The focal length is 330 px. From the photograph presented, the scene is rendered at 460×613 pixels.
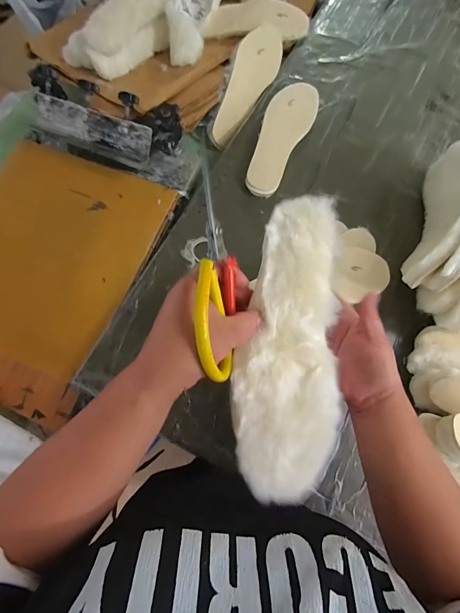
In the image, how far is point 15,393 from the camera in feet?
1.816

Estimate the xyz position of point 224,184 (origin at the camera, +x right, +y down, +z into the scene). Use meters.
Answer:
(-0.010, -0.230, 0.618)

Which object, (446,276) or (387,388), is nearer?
(387,388)

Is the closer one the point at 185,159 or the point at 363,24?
the point at 185,159

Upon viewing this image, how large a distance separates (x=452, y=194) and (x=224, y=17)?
61.2 cm

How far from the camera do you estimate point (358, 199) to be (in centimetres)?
64.3

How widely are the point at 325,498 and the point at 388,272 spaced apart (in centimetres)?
37.8

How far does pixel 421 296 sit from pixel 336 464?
306 millimetres

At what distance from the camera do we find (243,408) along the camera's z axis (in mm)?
283

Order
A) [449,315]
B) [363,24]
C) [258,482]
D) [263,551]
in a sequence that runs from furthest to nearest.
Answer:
[363,24], [449,315], [258,482], [263,551]

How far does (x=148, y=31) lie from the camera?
0.666 meters

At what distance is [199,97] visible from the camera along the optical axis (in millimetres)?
643

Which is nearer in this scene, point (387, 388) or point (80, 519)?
point (80, 519)

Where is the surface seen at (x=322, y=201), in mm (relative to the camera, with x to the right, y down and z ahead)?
(92, -105, 327)

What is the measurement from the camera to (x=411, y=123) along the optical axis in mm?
689

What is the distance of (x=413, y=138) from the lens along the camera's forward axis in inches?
26.75

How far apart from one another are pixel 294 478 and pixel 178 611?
12.6 centimetres

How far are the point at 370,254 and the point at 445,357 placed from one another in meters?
0.203

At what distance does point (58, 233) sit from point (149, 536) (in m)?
0.554

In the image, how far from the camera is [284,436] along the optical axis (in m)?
0.285

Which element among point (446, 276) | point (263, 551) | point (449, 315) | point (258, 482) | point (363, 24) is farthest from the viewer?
point (363, 24)

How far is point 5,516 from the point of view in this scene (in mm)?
253

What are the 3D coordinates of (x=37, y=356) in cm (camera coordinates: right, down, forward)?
(-33.0, 8.6, 56.2)
